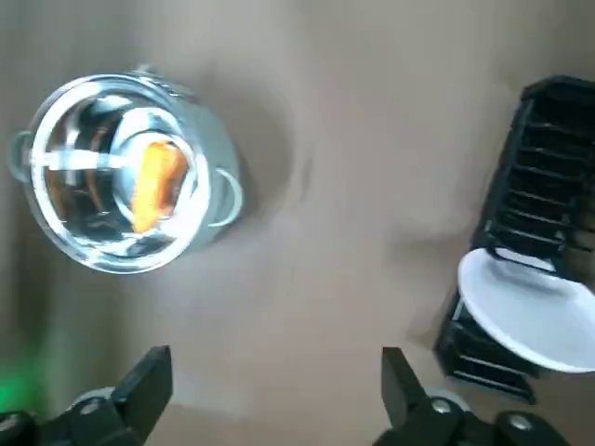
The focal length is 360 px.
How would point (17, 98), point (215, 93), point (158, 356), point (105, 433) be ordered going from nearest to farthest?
point (105, 433) → point (158, 356) → point (215, 93) → point (17, 98)

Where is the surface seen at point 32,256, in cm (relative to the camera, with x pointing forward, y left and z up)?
(61.6, 46.1, -5.6)

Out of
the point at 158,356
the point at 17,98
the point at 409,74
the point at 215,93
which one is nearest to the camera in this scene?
the point at 158,356

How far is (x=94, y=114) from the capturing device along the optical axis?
1.588 ft

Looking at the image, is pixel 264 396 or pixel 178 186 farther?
pixel 264 396

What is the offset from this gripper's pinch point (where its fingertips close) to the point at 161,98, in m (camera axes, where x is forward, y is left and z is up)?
(0.263, 0.152, 0.203)

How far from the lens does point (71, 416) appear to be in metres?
0.093

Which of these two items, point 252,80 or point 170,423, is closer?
point 252,80

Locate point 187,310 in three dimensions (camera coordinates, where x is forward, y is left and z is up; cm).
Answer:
(59.3, 18.4, -14.2)

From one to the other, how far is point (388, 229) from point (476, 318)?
175 millimetres

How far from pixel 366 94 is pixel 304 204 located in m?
0.180

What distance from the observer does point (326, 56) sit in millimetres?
503

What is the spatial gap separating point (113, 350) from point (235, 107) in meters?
0.466

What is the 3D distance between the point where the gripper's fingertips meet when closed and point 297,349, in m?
0.447

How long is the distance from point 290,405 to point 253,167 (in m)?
0.394

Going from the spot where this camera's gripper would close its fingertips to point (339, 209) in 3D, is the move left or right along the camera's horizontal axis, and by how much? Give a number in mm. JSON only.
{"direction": "right", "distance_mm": 69}

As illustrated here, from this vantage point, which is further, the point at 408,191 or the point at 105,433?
the point at 408,191

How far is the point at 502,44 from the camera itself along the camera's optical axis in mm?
472

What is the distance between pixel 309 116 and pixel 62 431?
0.483 metres

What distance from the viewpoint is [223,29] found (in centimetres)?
51.6

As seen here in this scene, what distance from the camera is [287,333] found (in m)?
0.576

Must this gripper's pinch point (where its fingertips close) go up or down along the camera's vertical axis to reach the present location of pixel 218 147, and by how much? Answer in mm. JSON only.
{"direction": "up", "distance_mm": 153}

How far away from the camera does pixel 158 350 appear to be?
5.24 inches

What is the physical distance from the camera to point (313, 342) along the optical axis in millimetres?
572

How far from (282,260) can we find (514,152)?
351 mm

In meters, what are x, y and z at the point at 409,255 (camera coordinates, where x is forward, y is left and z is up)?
(0.531, -0.163, -0.046)

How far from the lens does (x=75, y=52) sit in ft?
1.803
